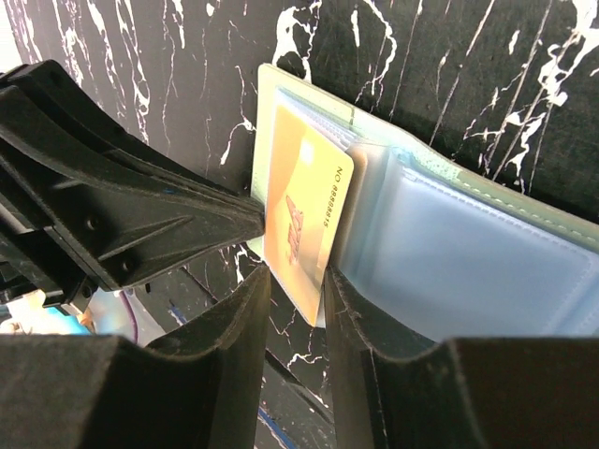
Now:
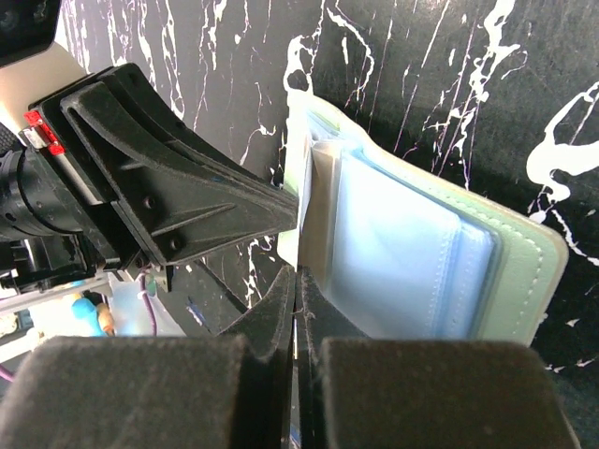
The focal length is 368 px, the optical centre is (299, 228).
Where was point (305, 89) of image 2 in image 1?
[301, 76]
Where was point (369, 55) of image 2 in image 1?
[389, 36]
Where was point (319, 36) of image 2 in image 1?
[319, 7]
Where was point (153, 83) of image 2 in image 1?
[109, 63]
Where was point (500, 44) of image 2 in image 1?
[593, 25]
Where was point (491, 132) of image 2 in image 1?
[567, 147]
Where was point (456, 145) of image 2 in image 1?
[512, 160]
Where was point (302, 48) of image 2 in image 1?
[296, 23]
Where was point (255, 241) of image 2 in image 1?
[243, 251]
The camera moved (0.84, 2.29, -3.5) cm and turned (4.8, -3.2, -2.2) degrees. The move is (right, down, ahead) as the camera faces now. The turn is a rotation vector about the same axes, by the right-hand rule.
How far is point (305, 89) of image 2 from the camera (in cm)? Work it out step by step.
Same point in image 1: (301, 76)
Lens distortion: small
Corrected for the turn = (301, 76) rotated by (-4.8, 3.2, 2.2) degrees = (326, 111)
Parallax in y = 111 - 89 = 22 px
Pixels from centre = 111 - 228 = -117 px
Depth = (focal length * move down - pixels from centre * move ahead) / parallax = (368 * 2.29 - (-117) * (-3.5)) / 22 = (842.72 - 409.5) / 22 = 433.22 / 22 = 19.7 cm
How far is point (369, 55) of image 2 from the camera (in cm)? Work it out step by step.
Same point in image 1: (389, 36)
Lens distortion: small
Corrected for the turn = (389, 36) rotated by (-4.8, 3.2, 2.2) degrees = (414, 75)
Parallax in x = 414 - 369 = 45 px
Pixels from centre = 414 - 299 = 115 px
Depth = (focal length * move right - pixels from centre * move ahead) / parallax = (368 * 0.84 - 115 * (-3.5)) / 45 = (309.12 - (-402.5)) / 45 = 711.62 / 45 = 15.8 cm
